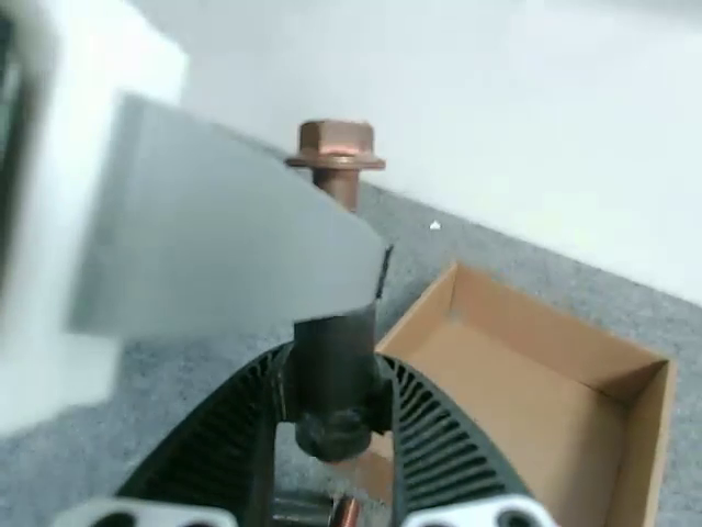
camera range to the spot at pixel (x=648, y=262) (mm)	442
camera range to the dark sleeve near (x=329, y=328) (mm)	109
camera range to the spot at pixel (x=400, y=384) (mm)	112
camera range to the spot at pixel (x=329, y=46) (mm)	484
camera range to the spot at pixel (x=576, y=492) (mm)	286
camera range to the spot at pixel (x=548, y=197) (mm)	455
